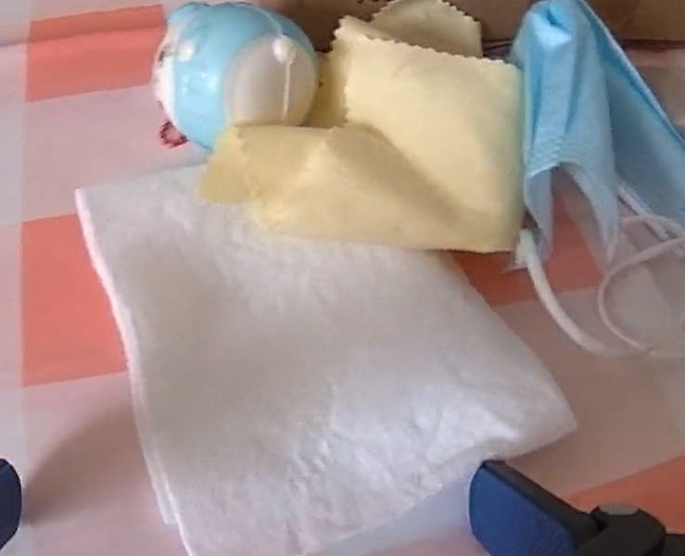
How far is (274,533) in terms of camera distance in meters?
0.145

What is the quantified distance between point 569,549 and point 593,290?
0.111m

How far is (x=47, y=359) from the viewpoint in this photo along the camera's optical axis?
165 millimetres

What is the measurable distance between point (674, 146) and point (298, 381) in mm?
136

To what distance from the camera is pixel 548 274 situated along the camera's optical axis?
197mm

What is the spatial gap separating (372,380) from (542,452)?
0.154 feet

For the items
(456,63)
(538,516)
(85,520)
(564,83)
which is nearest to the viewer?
(538,516)

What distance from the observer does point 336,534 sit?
14.6cm

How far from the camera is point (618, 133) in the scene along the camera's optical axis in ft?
0.673

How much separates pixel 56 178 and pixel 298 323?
9.2 centimetres

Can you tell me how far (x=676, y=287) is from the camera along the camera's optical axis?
20.0 centimetres

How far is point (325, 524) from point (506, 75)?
131 millimetres

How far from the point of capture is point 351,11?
229 mm

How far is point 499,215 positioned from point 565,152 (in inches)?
1.21

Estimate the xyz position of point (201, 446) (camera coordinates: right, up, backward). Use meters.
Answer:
(-0.032, -0.039, -0.156)

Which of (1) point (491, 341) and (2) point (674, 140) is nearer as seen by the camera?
(1) point (491, 341)

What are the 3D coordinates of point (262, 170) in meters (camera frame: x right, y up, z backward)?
(-0.021, 0.029, -0.180)

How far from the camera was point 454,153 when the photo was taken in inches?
7.36

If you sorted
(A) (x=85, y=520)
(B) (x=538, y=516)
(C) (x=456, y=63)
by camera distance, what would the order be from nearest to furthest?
(B) (x=538, y=516)
(A) (x=85, y=520)
(C) (x=456, y=63)

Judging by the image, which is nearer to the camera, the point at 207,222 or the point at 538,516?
the point at 538,516

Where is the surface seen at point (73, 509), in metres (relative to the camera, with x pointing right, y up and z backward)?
(-0.060, -0.053, -0.143)

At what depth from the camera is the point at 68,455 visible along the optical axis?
5.92 inches

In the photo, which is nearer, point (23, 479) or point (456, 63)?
point (23, 479)
